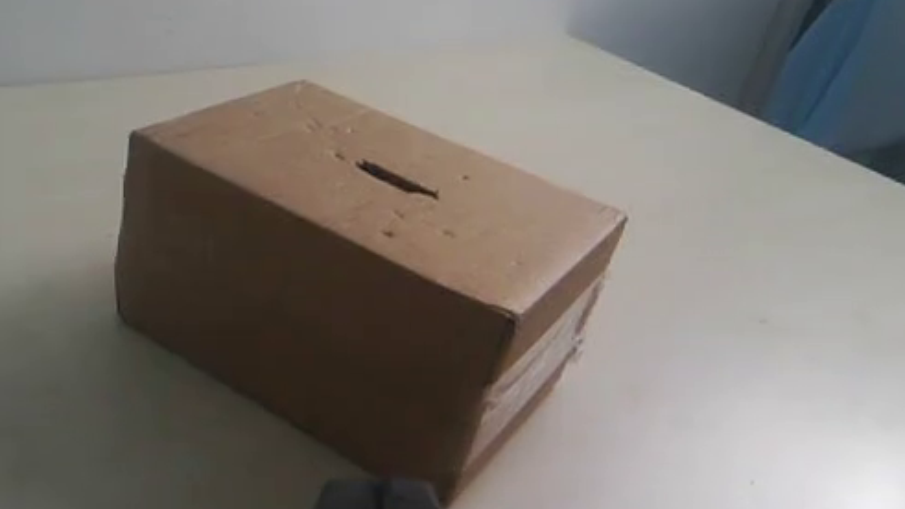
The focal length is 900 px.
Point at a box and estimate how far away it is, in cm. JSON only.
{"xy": [389, 284], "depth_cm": 35.0}
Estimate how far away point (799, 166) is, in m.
0.837
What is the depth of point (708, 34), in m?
1.323
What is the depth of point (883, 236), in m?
0.734
